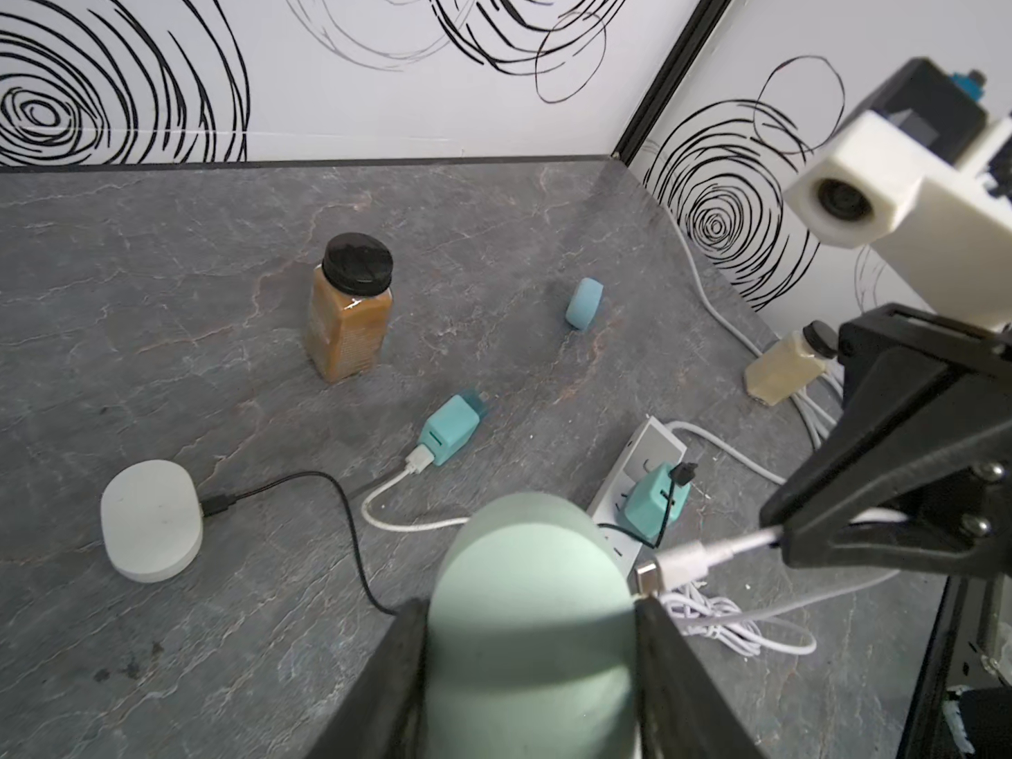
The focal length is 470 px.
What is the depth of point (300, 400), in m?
0.341
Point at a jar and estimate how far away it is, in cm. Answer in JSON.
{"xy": [350, 302], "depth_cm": 30.3}
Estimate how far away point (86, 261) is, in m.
0.333
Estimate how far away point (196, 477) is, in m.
0.287
